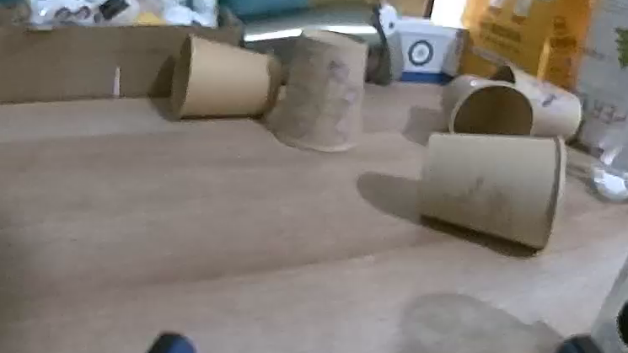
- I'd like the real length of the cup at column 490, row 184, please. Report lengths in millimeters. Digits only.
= 86
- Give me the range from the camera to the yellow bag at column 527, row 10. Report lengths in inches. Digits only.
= 21
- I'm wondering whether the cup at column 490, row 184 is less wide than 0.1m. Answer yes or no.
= yes
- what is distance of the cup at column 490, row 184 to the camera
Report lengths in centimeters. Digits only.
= 31
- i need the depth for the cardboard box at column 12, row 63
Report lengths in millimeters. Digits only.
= 348
